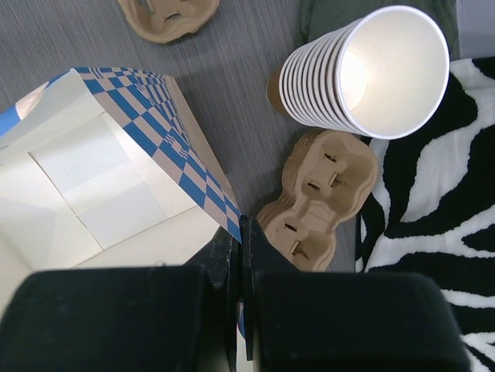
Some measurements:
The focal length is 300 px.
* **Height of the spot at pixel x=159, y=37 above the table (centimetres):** 3.9
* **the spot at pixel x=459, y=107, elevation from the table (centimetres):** 11.5
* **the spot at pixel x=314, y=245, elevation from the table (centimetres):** 6.7
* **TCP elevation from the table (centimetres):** 27.3
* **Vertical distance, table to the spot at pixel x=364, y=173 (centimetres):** 7.7
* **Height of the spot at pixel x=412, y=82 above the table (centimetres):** 20.6
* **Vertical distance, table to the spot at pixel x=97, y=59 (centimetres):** 0.0
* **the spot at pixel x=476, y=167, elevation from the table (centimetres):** 15.6
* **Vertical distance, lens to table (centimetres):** 41.0
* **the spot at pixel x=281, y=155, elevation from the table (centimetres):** 0.0
